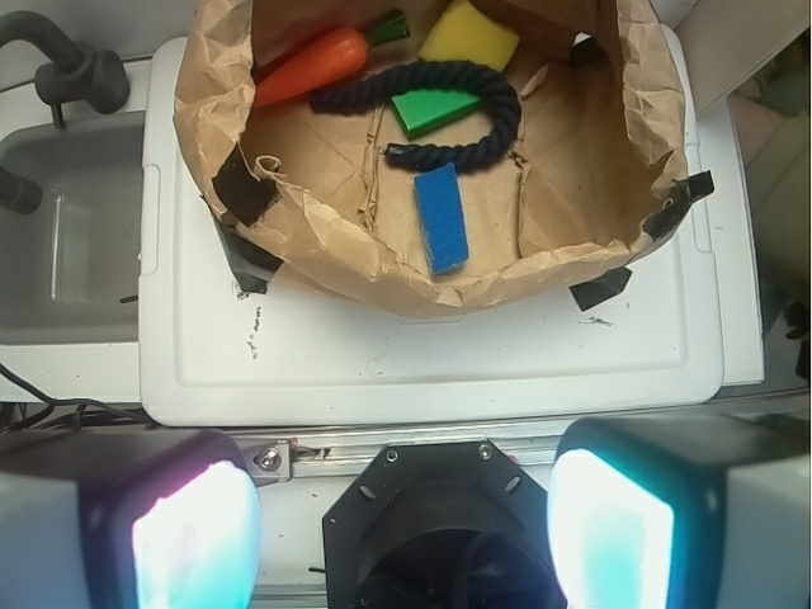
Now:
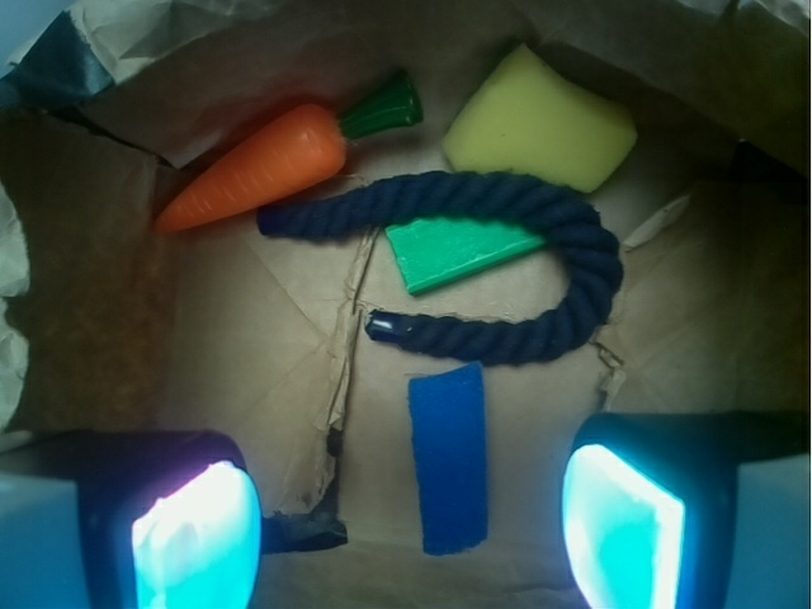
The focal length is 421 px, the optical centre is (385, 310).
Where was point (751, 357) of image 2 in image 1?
[594, 155]
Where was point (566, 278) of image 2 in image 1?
[493, 119]
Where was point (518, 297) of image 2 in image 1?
[467, 136]
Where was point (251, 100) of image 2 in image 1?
[315, 22]
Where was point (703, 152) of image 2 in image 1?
[555, 53]
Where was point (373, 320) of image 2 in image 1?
[389, 148]
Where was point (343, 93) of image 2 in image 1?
[366, 21]
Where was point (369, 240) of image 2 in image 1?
[380, 109]
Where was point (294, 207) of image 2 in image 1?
[335, 89]
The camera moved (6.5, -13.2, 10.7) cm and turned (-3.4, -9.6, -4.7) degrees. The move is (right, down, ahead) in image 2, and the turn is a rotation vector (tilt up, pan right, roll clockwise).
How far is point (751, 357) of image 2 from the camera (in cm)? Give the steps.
In image 1: (594, 155)
Lens distortion: too large to triangulate
Depth ≈ 15.0 cm
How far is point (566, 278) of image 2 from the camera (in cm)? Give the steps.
In image 1: (493, 119)
Lens distortion: small
Corrected for the turn = (493, 119) rotated by (3.4, 9.6, 4.7) degrees = (595, 88)
Parallax in y = 88 − 278 = -190 px
Pixels from centre = 88 − 310 = -222 px
Depth = (focal length × move down − pixels from centre × move ahead) / parallax = (421 × (-13.2) − (-222) × 10.7) / (-190) = (-5557.2 − (-2375.4)) / (-190) = -3181.8 / (-190) = 16.7 cm
